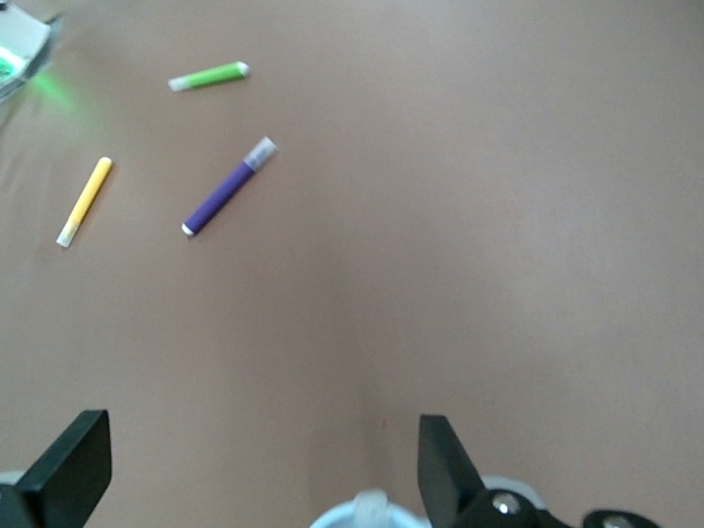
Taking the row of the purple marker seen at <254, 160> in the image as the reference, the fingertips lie below it.
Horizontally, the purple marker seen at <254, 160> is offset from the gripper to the left.
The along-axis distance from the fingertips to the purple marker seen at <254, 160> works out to 0.399 m.
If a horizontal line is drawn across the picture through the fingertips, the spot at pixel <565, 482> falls below it.
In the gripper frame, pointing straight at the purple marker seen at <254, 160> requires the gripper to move up.
